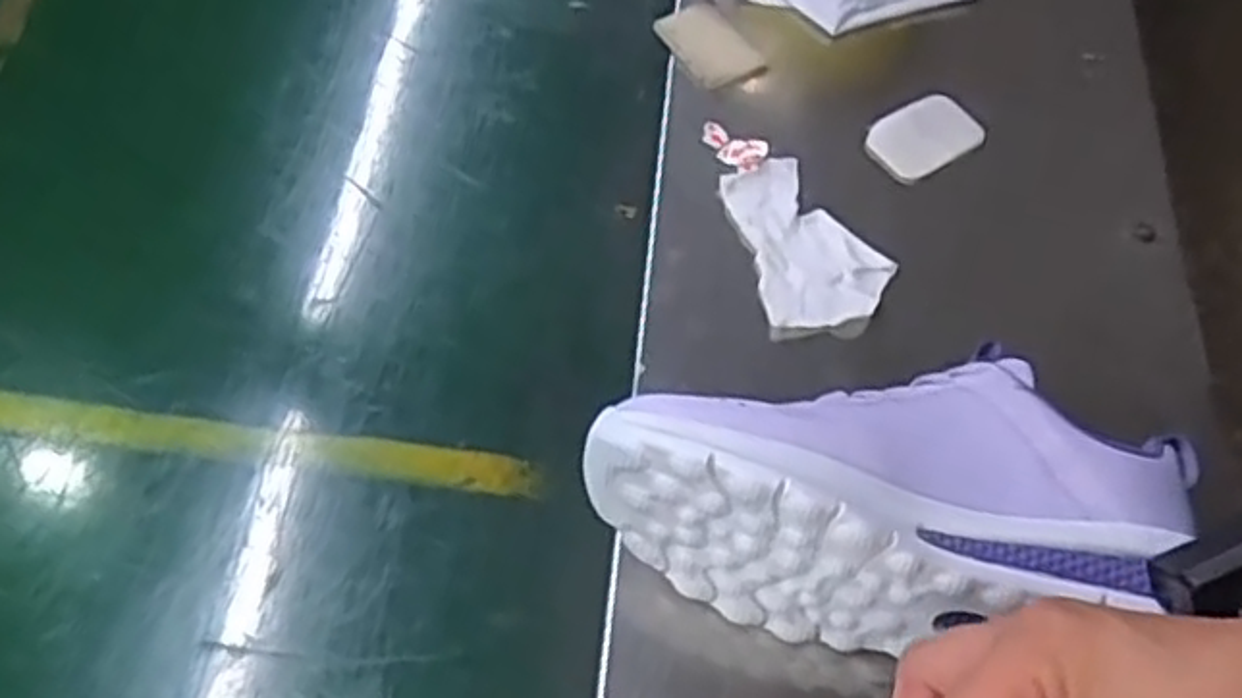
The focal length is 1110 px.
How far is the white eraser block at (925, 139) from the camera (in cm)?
58.7
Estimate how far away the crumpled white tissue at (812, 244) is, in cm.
53.9
